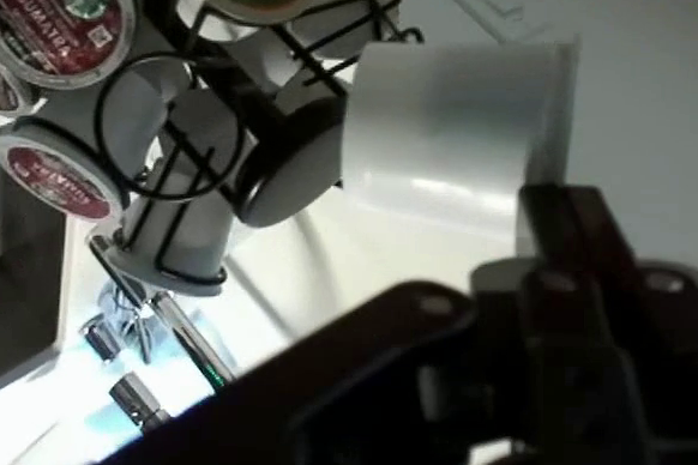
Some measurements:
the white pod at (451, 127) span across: 47 mm
